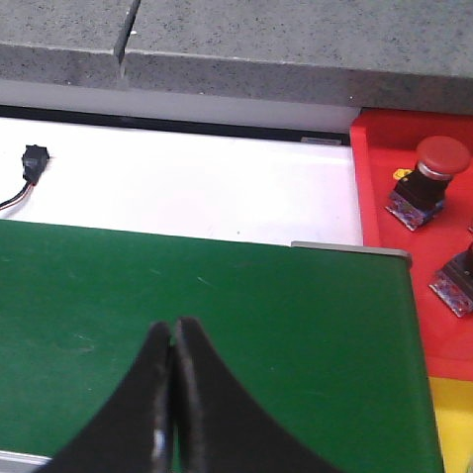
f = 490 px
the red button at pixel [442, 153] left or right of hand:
right
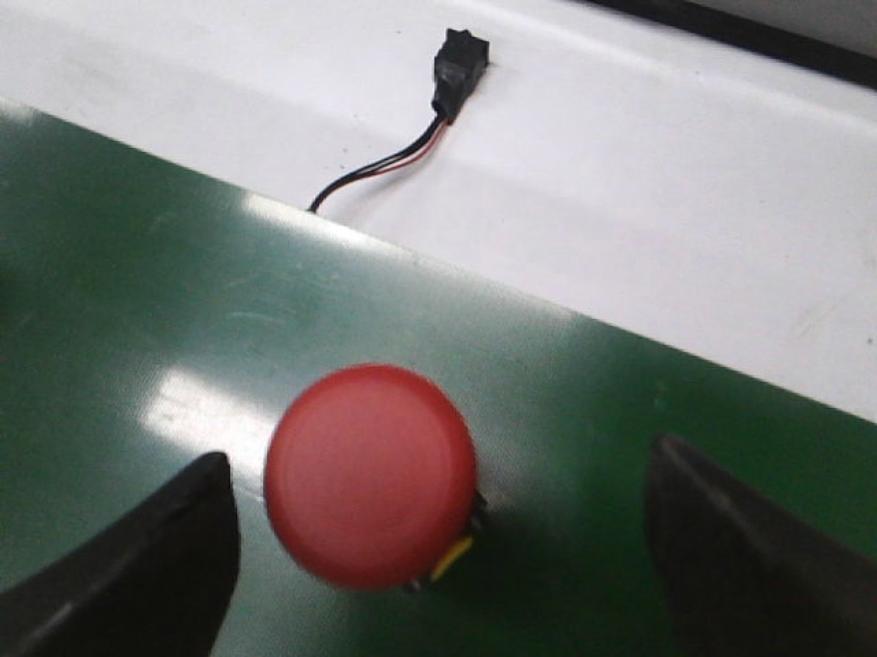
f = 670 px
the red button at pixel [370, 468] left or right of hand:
left
